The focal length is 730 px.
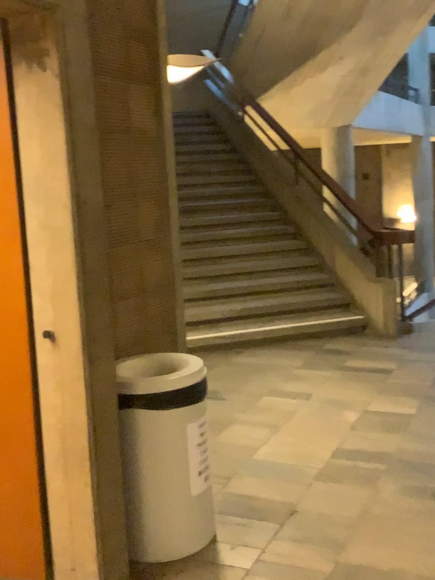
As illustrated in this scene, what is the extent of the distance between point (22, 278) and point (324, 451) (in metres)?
2.01

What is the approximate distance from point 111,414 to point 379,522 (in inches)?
49.6

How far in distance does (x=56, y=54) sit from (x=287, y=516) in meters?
2.12

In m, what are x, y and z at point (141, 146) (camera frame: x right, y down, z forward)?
(-0.37, -0.71, 3.53)

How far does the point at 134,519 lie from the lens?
2944 millimetres

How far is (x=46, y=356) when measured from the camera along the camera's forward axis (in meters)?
2.62

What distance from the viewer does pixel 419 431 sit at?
4.07m

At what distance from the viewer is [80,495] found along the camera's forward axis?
8.72ft

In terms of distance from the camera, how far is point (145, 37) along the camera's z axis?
349 centimetres

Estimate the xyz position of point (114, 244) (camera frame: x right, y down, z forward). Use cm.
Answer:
(-51, -22, 357)

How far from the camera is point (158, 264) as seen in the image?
3.64 metres

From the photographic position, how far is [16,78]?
2.42 m

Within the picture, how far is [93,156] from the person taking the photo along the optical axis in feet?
8.39

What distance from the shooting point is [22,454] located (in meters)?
2.71

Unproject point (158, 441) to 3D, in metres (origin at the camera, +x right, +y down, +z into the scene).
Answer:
(-0.23, 0.59, 2.93)
